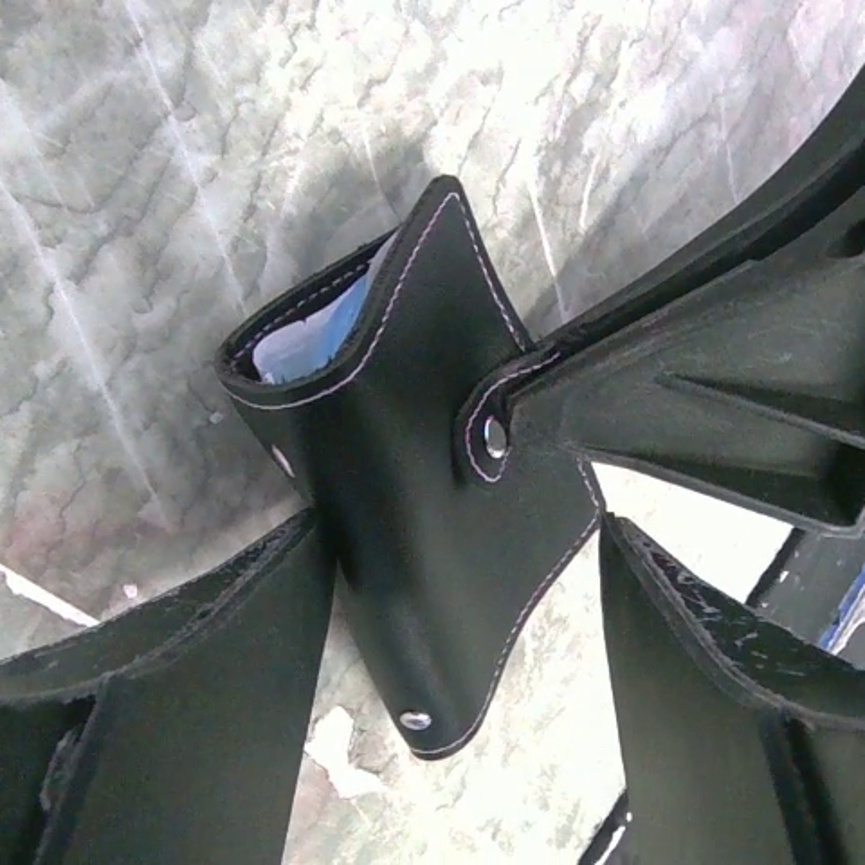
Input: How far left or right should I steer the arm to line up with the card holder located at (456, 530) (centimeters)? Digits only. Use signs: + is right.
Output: -0.3
